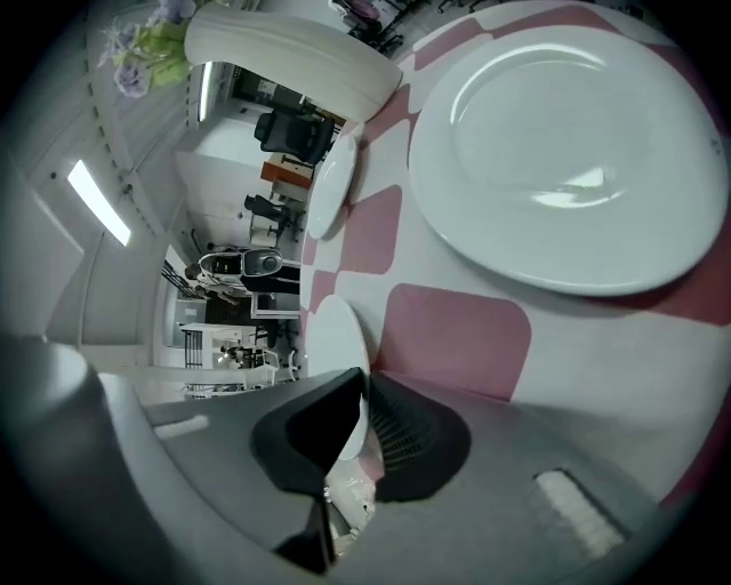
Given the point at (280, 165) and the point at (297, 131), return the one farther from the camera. The point at (280, 165).
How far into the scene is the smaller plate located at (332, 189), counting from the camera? Approx. 0.19 meters.
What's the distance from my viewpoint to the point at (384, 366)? Approx. 0.11 meters.
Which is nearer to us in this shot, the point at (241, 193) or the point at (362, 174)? The point at (362, 174).
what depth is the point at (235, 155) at Approx. 2.32 meters.
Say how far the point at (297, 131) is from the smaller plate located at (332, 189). Approx. 2.16 meters.
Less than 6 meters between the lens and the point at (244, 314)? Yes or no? Yes.
